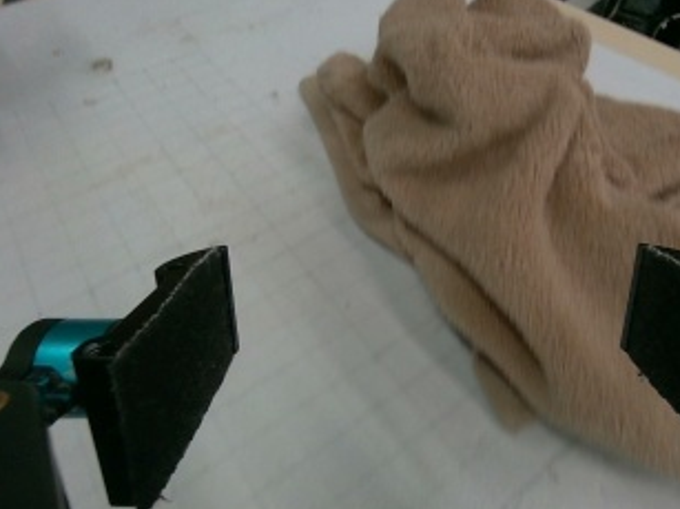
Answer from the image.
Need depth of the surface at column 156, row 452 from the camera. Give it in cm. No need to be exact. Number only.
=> 7
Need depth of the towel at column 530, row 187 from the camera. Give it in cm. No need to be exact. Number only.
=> 18
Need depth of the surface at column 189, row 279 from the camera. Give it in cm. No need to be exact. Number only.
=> 8
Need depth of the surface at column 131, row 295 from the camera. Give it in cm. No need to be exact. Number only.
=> 25
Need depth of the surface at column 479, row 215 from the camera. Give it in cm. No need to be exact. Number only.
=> 19
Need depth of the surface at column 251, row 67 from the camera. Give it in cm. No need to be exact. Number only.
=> 39
